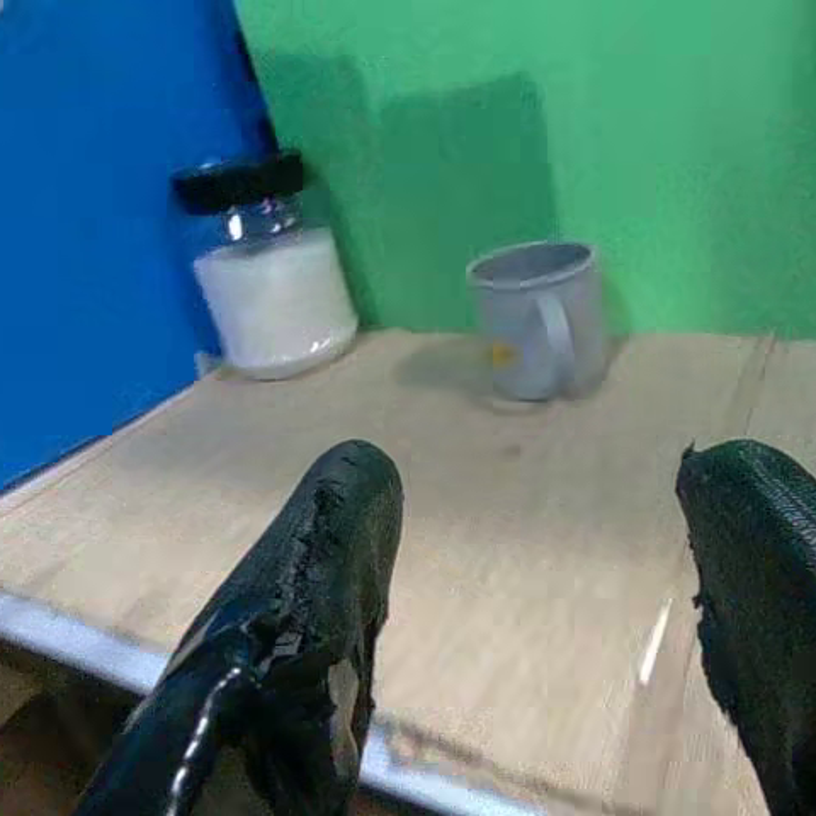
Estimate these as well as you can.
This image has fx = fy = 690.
In this image, the depth of the mug is roughly 408 mm.
Width-wise, the mug comes in at 78 mm.
